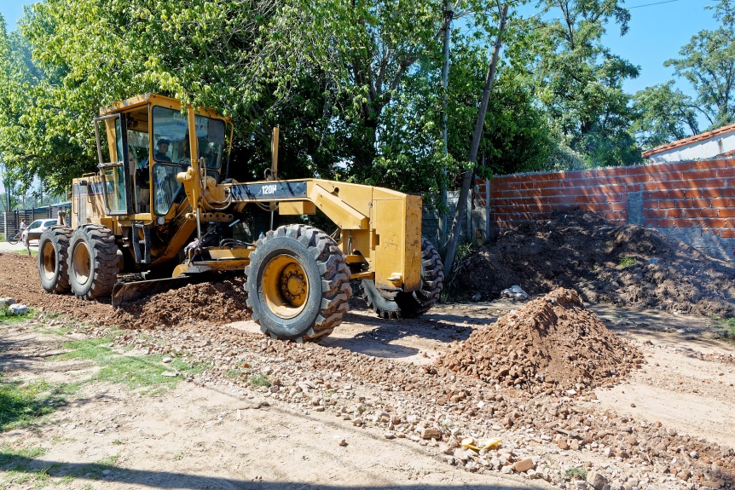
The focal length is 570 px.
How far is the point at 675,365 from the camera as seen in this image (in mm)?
6125

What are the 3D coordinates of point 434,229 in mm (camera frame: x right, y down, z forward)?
(1594, -366, 13461)

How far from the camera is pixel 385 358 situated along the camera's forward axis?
20.1ft

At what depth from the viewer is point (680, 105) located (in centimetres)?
3281

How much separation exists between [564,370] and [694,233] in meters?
6.91

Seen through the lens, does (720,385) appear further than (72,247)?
No

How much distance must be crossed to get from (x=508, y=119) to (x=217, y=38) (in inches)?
268

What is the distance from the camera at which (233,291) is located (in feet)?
27.9

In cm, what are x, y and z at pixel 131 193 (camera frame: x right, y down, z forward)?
(-395, -87, 946)

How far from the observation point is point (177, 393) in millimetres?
4941

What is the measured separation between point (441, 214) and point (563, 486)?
9818 mm

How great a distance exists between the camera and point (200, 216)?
28.7 feet

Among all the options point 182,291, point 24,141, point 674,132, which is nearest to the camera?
point 182,291

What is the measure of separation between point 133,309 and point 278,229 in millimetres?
2682

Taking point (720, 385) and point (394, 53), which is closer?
point (720, 385)

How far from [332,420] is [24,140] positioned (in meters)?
15.3

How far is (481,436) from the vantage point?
4.04 meters

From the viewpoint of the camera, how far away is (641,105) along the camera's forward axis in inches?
1170

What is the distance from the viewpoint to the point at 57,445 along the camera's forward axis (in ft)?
13.0

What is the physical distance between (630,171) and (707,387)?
6.97m

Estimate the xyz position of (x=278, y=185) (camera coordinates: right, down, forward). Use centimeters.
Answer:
(-123, -83, 783)

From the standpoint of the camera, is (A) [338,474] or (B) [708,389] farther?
(B) [708,389]

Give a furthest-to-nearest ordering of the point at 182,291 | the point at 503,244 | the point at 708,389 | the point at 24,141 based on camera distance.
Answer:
1. the point at 24,141
2. the point at 503,244
3. the point at 182,291
4. the point at 708,389
